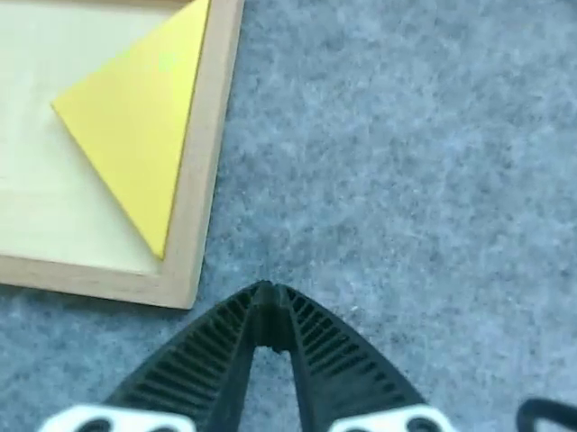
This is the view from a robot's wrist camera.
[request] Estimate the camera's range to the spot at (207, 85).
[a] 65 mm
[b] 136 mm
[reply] [b]
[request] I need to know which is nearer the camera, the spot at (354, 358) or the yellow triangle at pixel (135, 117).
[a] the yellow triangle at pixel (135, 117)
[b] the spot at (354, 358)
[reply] [b]
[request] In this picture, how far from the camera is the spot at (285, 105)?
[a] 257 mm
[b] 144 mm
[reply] [b]
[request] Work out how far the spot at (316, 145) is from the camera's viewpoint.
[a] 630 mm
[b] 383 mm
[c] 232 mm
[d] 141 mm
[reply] [d]
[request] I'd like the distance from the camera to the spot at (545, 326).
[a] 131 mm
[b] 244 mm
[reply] [a]
